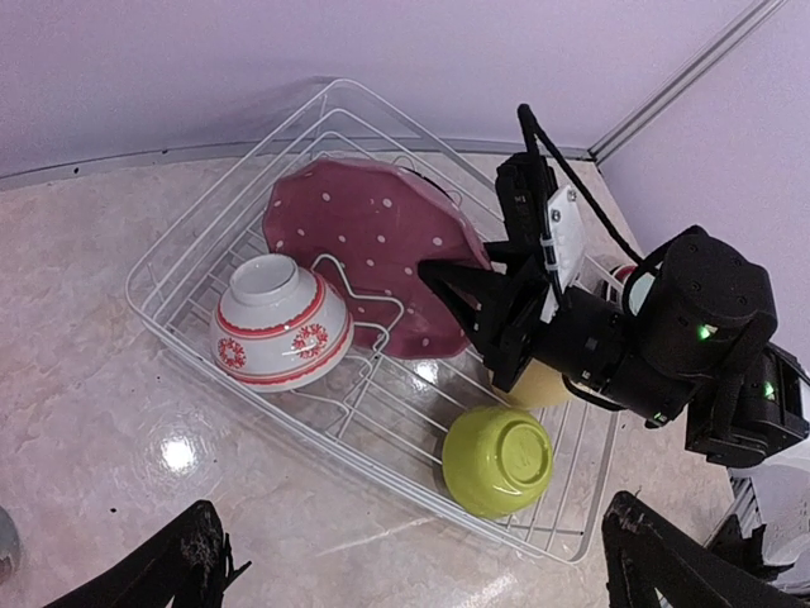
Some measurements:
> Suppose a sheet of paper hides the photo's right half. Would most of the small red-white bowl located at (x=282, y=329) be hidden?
No.
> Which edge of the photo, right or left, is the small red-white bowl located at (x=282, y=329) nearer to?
Left.
